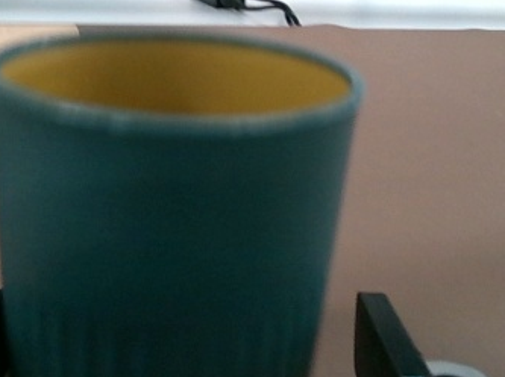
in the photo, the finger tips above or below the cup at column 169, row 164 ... Below.
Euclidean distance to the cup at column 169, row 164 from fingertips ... 8.5 cm.
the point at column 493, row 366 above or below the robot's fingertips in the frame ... Below.
